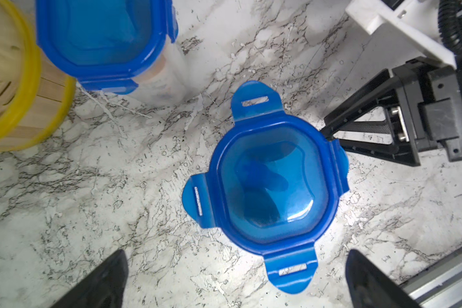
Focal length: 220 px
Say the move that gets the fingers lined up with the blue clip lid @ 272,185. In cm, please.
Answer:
2.5 cm right, 0.3 cm up
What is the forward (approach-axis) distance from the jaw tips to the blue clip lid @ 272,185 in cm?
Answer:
about 4.4 cm
